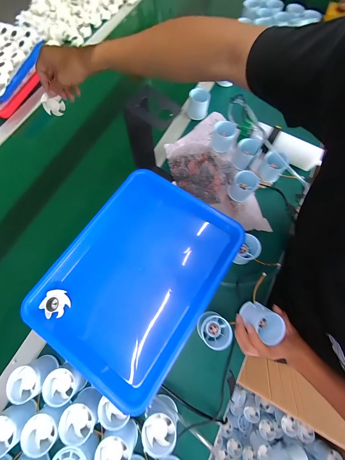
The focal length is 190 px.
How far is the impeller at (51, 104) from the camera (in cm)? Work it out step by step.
Edge pixels: (41, 104), (65, 104)
Physical span ~ 5.3 cm
Apparent span = 65 - 41 = 24 px
Depth = focal length * physical span / apparent span = 190 * 5.3 / 24 = 42.0 cm
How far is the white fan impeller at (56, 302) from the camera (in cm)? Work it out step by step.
Edge pixels: (39, 305), (71, 305)
Physical span ~ 5.4 cm
Apparent span = 71 - 39 = 32 px
Depth = focal length * physical span / apparent span = 190 * 5.4 / 32 = 32.1 cm
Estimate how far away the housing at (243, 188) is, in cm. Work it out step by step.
Edge pixels: (252, 171), (234, 201)
Physical span ~ 7.9 cm
Apparent span = sqrt((252 - 234)**2 + (201 - 171)**2) = 35 px
Depth = focal length * physical span / apparent span = 190 * 7.9 / 35 = 42.9 cm
